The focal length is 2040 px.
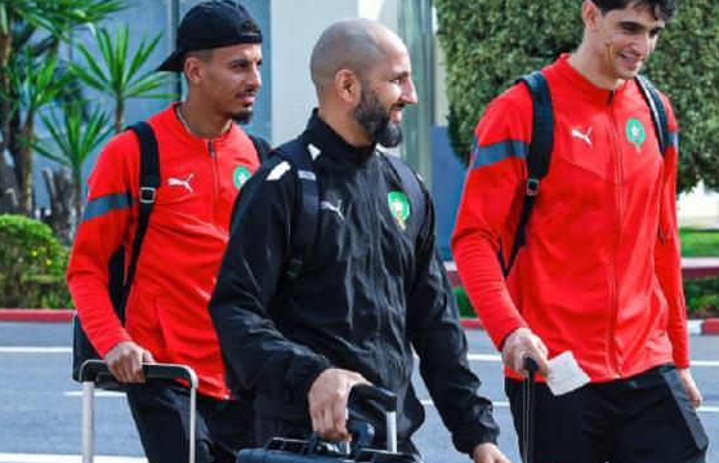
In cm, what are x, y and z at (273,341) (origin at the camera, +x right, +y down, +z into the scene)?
(-18, 23, 429)

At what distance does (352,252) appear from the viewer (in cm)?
448

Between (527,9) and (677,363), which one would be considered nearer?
(677,363)

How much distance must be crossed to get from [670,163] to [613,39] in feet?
1.50

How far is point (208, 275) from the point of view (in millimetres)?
5826

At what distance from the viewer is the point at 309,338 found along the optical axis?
449 cm

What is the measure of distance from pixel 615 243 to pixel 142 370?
4.28 feet

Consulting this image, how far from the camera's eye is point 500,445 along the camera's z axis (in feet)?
36.1

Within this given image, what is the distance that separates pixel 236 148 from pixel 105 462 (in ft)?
16.0

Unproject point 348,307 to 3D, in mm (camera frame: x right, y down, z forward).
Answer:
(-24, 167, 4474)

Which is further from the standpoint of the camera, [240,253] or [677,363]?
[677,363]

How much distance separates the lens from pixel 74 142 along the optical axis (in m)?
22.2

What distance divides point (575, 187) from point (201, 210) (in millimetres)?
1139

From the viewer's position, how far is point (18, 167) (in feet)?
75.2

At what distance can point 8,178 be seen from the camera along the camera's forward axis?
22531mm

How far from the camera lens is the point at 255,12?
2579 cm

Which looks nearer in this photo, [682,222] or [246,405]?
[246,405]

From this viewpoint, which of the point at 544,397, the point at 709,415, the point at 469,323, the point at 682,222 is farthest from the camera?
the point at 682,222

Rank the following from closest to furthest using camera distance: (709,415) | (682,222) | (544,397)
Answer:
1. (544,397)
2. (709,415)
3. (682,222)

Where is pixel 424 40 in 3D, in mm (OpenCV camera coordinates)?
(845, -2477, 26485)

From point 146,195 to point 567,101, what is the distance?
1257mm

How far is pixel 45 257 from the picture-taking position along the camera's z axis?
67.0 ft

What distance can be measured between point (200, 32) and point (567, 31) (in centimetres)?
1541
